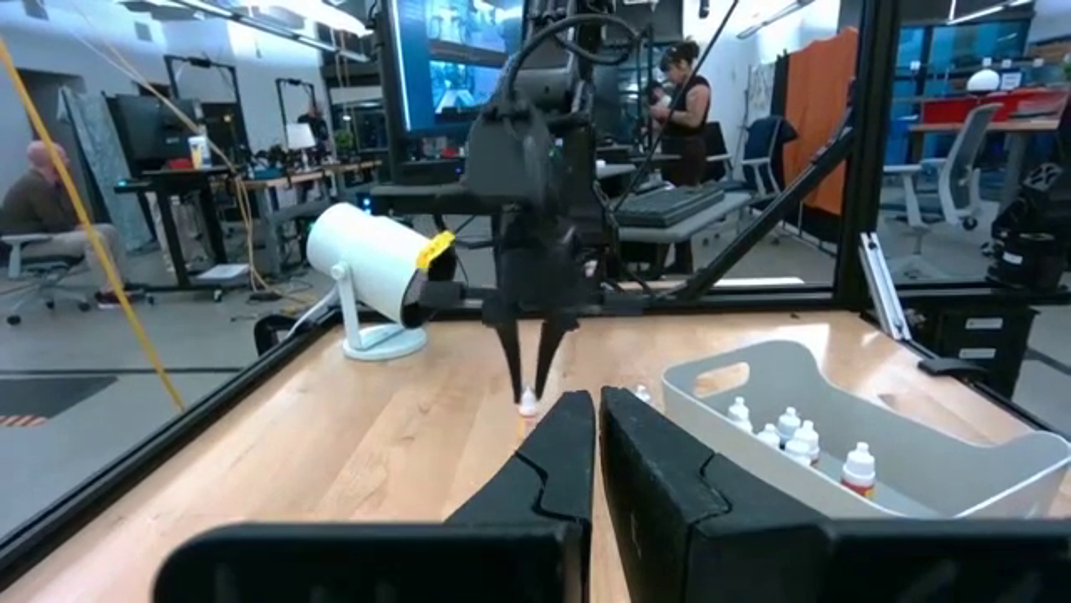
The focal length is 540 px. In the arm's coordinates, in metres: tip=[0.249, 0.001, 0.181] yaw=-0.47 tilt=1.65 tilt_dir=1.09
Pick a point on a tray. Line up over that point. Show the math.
Tray: pixel (988, 478)
Going straight down, the gripper lands: below the image
Error right in the image ≈ 0.238 m
Error up in the image ≈ 0.166 m
Image right, in the arm's axes = (cos(yaw), sin(yaw)) = (cos(-0.47), sin(-0.47)) = (0.892, -0.453)
Image up, in the arm's axes = (-sin(yaw), cos(yaw)) = (0.453, 0.892)
Move = error right × image right + error up × image up = 0.238 × (0.892, -0.453) + 0.166 × (0.453, 0.892) = (0.287, 0.040) m
Target = tip + move = (0.249, 0.001) + (0.287, 0.040) = (0.536, 0.041) m
Distance to move = √(0.287² + 0.040²) = 0.290 m
Already lined up (within 0.02 m)? 0.290 ≥ 0.02, so no
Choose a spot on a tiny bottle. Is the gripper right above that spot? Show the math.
Tiny bottle: pixel (531, 402)
Going straight down, the gripper lands: below the image
Error right in the image ≈ -0.025 m
Error up in the image ≈ 0.347 m
Image right, in the arm's axes = (cos(yaw), sin(yaw)) = (cos(-0.47), sin(-0.47)) = (0.892, -0.453)
Image up, in the arm's axes = (-sin(yaw), cos(yaw)) = (0.453, 0.892)
Move = error right × image right + error up × image up = -0.025 × (0.892, -0.453) + 0.347 × (0.453, 0.892) = (0.135, 0.321) m
Target = tip + move = (0.249, 0.001) + (0.135, 0.321) = (0.384, 0.322) m
Distance to move = √(0.135² + 0.321²) = 0.348 m
Lined up (within 0.02 m)? 0.348 ≥ 0.02, so no
